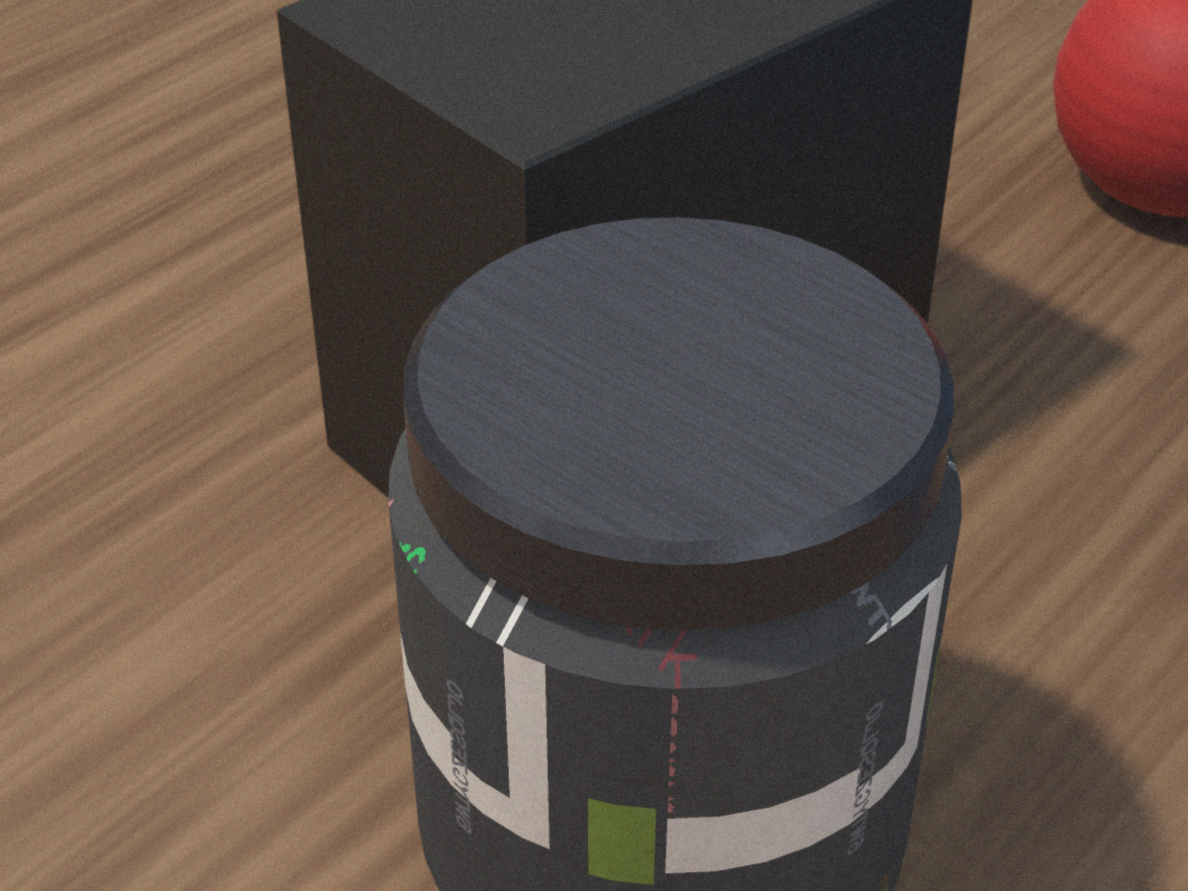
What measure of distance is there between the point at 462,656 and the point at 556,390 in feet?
0.120

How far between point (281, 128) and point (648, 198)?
0.196 meters

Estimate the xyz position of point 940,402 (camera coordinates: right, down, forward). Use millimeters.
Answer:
(45, -6, 249)

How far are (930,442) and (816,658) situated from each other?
3.1 cm

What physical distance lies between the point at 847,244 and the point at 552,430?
0.128 metres

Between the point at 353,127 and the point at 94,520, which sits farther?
the point at 94,520

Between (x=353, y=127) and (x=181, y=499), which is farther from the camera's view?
(x=181, y=499)

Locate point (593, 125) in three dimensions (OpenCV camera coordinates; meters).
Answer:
(0.000, -0.049, 0.296)

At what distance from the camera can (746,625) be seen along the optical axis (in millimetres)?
239

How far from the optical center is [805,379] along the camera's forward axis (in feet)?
0.827

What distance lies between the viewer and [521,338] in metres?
0.259

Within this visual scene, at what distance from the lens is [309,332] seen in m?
0.418

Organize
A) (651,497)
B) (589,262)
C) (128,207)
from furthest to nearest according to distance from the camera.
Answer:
(128,207) → (589,262) → (651,497)

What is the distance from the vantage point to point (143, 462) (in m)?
0.385

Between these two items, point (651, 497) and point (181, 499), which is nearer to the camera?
point (651, 497)

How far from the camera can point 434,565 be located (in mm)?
252

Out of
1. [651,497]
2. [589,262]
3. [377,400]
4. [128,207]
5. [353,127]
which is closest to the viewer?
[651,497]

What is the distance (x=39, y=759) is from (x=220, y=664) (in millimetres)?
35

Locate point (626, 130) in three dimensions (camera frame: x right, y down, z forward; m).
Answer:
(0.005, -0.049, 0.299)

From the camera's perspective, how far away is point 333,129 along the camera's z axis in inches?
12.92

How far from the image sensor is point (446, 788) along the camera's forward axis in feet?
0.904

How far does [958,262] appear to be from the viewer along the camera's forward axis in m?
0.438

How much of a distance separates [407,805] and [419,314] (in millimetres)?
83
